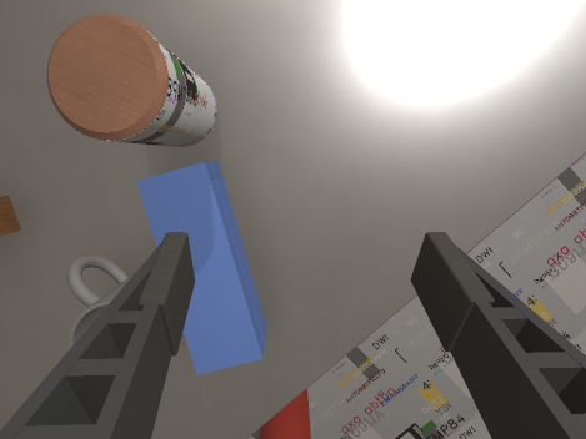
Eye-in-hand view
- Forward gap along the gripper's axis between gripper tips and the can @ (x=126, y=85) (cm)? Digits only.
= 10.5
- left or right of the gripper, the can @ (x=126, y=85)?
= left
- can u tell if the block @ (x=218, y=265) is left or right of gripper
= left
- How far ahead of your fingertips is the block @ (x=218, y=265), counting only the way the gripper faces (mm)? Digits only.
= 117
